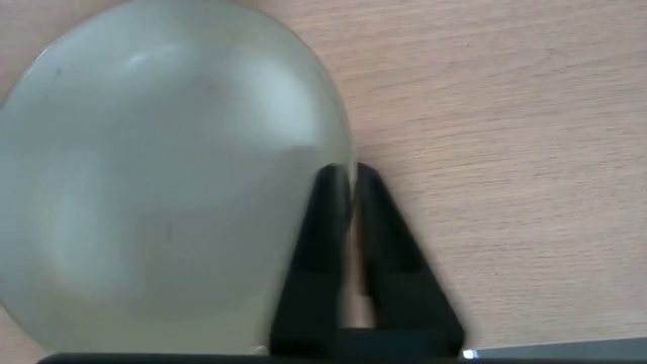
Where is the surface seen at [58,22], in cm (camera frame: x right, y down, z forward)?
(-15.3, -9.0, 18.8)

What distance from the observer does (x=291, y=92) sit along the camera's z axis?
0.15m

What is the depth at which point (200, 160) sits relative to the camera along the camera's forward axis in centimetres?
15.2

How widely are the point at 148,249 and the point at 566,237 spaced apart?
0.609 feet

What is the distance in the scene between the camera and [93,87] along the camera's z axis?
151mm

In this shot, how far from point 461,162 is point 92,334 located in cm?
18.0

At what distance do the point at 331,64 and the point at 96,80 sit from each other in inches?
4.35

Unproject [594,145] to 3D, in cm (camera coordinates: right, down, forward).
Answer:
(12.3, -1.6, 15.0)

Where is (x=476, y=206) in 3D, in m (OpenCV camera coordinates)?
(0.067, 0.012, 0.147)

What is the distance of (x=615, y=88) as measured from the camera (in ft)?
0.51

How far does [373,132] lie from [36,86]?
0.509 ft

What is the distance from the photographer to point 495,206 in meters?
0.15

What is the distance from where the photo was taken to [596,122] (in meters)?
0.15

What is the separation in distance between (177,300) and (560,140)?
0.625 feet

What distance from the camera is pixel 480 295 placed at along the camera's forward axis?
5.43 inches

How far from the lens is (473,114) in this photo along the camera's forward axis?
157 millimetres

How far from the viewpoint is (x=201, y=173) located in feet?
0.50
